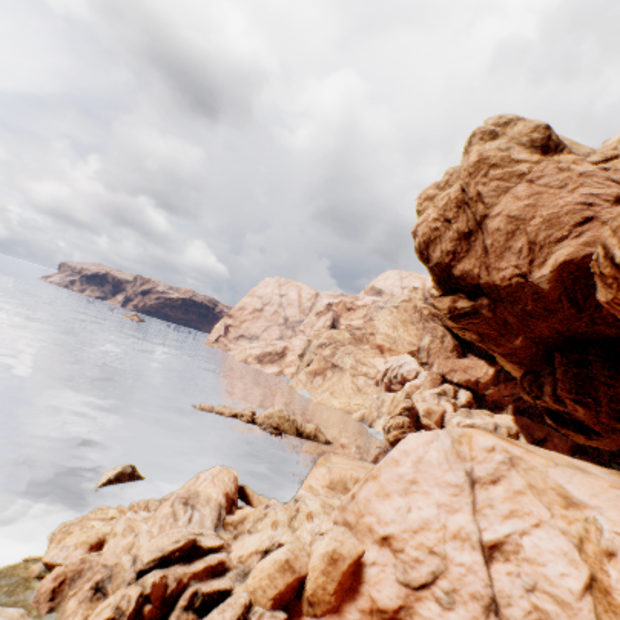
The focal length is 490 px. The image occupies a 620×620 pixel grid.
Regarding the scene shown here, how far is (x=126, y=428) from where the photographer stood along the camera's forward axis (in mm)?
40743

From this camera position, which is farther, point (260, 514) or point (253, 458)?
point (253, 458)

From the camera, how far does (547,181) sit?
1622 inches

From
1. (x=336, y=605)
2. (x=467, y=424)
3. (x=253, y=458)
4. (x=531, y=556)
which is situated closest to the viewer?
(x=531, y=556)

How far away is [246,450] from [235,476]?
27363 millimetres

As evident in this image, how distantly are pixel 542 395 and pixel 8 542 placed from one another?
145 feet

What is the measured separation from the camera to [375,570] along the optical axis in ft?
45.2

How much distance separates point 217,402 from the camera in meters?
64.2

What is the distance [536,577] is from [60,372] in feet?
175

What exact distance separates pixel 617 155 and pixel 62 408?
55114mm

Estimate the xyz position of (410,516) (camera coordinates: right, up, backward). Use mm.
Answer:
(2781, -5848, -13907)

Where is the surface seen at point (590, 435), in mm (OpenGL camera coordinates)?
(25309, -11520, -46312)

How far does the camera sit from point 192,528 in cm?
1689

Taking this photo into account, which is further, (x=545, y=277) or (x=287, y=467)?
(x=287, y=467)

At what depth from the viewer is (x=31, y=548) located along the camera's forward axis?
20.1 meters

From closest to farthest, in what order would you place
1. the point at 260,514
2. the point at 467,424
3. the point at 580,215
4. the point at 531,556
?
the point at 531,556
the point at 260,514
the point at 580,215
the point at 467,424

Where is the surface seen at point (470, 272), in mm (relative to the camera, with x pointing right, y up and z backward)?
(13668, 3137, -43587)

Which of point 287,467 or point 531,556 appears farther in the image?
point 287,467

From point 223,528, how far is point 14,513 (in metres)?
12.2

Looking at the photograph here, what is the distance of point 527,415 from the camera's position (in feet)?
258

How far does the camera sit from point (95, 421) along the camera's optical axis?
40.1 meters

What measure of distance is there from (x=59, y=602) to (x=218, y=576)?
5.77 meters

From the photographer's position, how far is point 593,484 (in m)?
12.6
